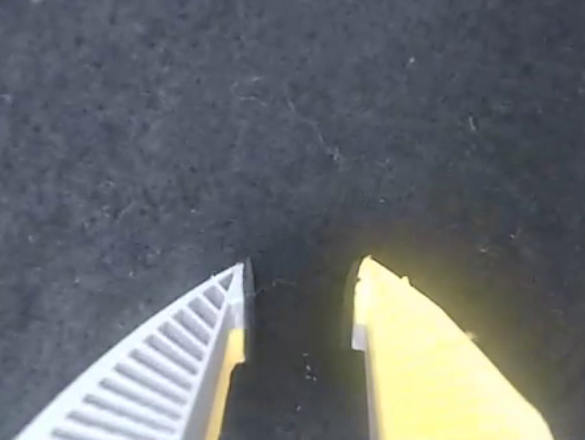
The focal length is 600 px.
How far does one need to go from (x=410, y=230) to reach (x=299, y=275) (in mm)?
23

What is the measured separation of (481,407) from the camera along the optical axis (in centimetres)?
8.4

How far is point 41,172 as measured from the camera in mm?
106

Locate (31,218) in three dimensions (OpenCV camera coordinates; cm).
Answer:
(-4.6, 0.0, 10.8)

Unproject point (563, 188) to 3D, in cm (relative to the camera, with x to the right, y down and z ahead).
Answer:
(5.3, -0.6, 11.6)

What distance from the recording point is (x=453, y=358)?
3.66 inches

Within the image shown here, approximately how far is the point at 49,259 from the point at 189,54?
4.5cm

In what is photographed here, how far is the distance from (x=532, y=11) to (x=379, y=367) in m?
0.07

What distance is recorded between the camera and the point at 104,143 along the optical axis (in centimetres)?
10.6

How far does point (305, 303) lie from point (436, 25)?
2.26 inches

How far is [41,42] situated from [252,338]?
6.5cm

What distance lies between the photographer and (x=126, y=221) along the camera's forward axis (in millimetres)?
110

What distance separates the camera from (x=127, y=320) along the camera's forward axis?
0.378 feet

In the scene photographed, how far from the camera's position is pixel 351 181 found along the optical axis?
0.11m

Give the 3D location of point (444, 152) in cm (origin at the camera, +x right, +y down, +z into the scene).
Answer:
(2.9, -1.3, 11.2)

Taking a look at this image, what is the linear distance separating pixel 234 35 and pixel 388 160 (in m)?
0.04

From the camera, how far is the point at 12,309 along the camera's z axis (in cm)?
11.3

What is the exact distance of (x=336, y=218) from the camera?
11.4cm
